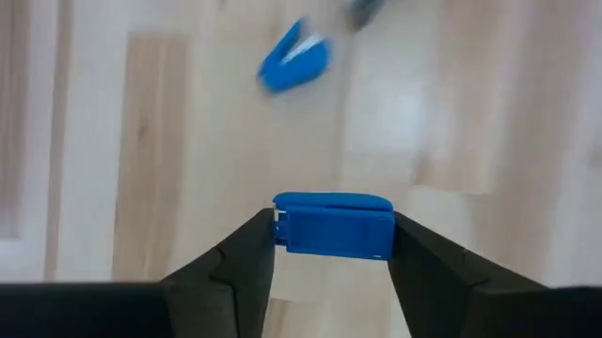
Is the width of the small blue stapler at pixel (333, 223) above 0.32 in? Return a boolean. True
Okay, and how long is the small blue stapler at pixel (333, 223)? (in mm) Around 37 mm.
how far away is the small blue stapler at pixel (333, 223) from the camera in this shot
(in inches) Around 3.7 in.
